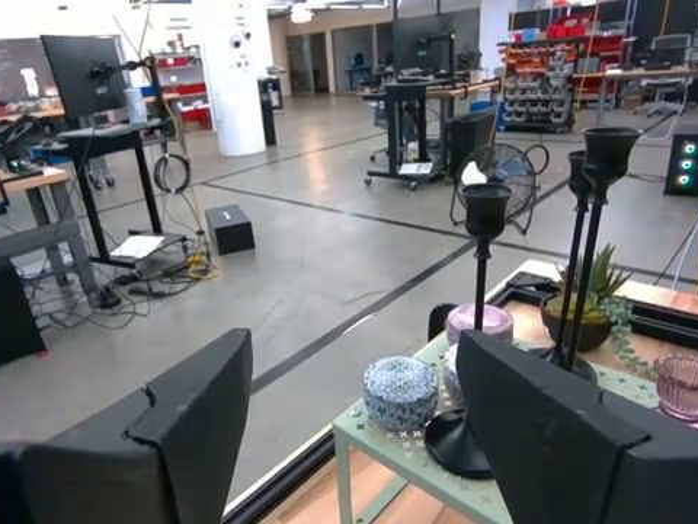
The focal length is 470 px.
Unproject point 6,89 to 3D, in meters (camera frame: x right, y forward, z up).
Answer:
(-2.984, 3.867, 1.503)

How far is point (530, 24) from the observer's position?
4.384m

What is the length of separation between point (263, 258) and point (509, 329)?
2.583m

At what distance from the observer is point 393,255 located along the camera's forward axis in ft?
8.925

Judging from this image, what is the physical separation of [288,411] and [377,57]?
4298 millimetres

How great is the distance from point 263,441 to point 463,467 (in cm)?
138.1

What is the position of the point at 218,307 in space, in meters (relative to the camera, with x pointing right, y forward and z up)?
(-0.697, 2.466, -0.244)

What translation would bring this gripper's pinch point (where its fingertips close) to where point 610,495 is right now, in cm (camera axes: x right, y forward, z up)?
(3.2, -4.7, -1.0)

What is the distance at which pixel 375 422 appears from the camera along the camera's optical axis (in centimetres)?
41.3

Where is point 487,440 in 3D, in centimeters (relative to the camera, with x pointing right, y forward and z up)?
(2.7, 9.3, -3.5)

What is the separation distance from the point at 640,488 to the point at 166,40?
211.67 inches

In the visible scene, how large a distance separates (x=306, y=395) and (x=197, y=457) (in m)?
1.786

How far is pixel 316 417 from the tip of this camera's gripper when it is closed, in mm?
1659

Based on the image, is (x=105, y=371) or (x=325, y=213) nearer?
(x=105, y=371)

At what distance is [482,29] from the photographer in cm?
453.2

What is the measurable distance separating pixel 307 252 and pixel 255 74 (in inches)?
97.69

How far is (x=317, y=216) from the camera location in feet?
11.368

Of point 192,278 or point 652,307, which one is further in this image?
point 192,278

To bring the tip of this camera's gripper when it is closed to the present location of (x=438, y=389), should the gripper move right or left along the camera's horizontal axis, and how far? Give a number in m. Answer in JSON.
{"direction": "right", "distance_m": 0.073}

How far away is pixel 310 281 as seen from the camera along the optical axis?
101.71 inches

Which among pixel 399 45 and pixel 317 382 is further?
pixel 399 45

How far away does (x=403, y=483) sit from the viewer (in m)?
0.460

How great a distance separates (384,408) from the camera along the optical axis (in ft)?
1.283

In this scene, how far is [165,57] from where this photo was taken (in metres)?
4.600

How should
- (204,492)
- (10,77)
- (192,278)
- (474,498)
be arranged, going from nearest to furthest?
(204,492) → (474,498) → (192,278) → (10,77)

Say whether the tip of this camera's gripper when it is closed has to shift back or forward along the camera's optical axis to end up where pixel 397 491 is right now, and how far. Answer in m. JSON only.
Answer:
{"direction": "forward", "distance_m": 0.345}

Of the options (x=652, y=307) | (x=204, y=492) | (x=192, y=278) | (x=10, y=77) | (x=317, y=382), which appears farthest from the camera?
(x=10, y=77)
